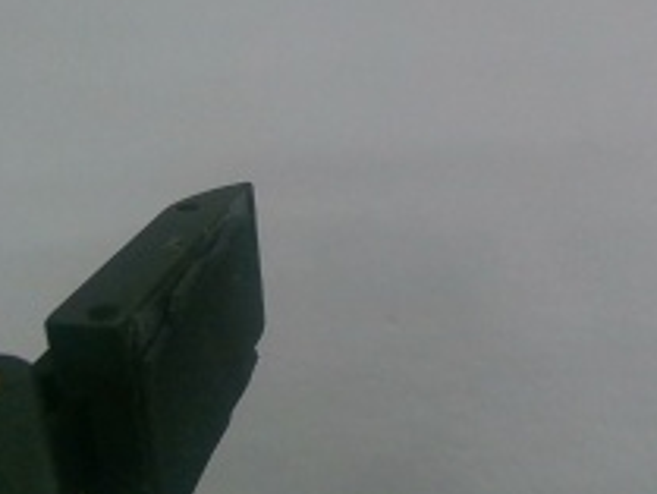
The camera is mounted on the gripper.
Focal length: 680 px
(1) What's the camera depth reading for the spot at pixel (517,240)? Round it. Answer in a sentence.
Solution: The spot at pixel (517,240) has a depth from the camera of 16 cm.
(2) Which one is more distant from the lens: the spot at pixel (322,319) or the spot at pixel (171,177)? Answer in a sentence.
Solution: Between the spot at pixel (322,319) and the spot at pixel (171,177), the greater distance from the camera belongs to the spot at pixel (171,177).
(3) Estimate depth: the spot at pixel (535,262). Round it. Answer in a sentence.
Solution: From the viewpoint of this photo, the spot at pixel (535,262) is 16 cm away.
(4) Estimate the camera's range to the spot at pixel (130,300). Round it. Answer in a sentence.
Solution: The spot at pixel (130,300) has a depth from the camera of 7 cm.
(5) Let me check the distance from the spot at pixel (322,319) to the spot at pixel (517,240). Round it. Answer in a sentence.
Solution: Measured in 3D, the distance from the spot at pixel (322,319) to the spot at pixel (517,240) is 5 cm.
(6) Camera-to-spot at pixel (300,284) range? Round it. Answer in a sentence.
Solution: The spot at pixel (300,284) has a depth from the camera of 16 cm.
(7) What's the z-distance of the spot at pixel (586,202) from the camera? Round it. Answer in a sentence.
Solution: The z-distance from the camera to the spot at pixel (586,202) is 17 cm.
